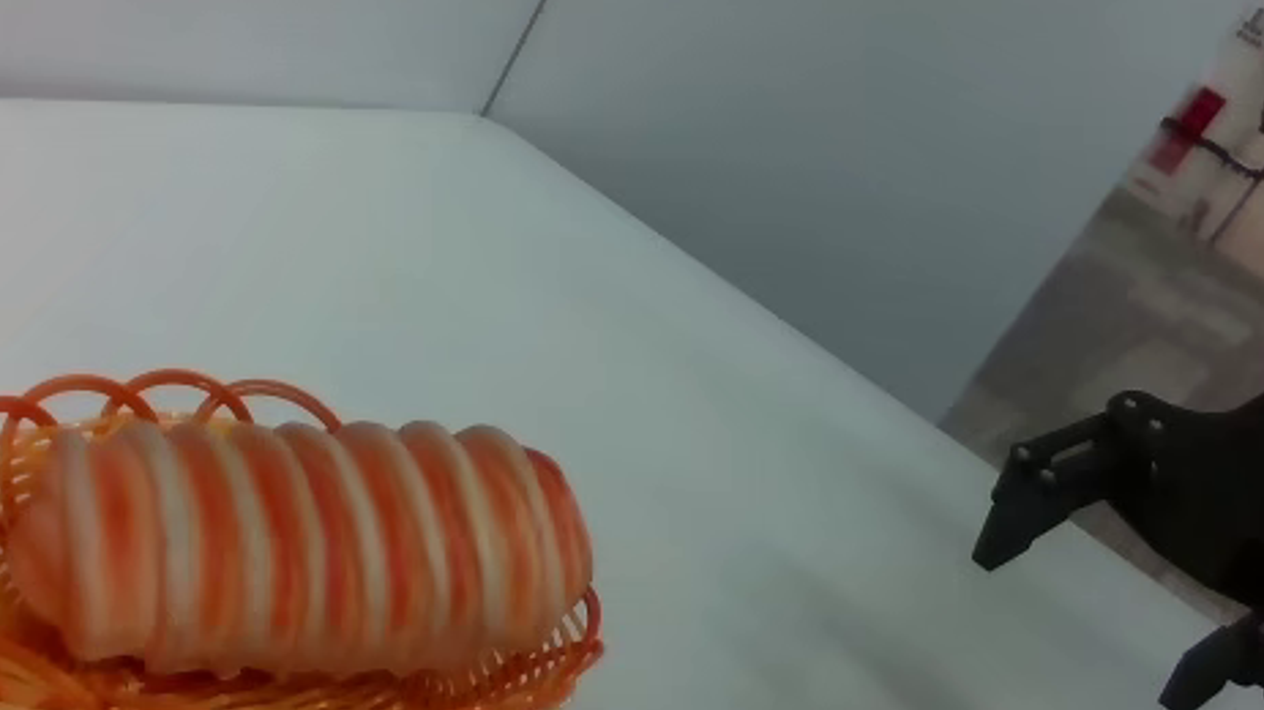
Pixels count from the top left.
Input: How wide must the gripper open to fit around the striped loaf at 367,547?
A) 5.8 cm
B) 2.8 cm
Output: A
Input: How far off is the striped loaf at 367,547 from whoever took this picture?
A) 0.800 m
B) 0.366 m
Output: B
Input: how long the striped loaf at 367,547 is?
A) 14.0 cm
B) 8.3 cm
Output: A
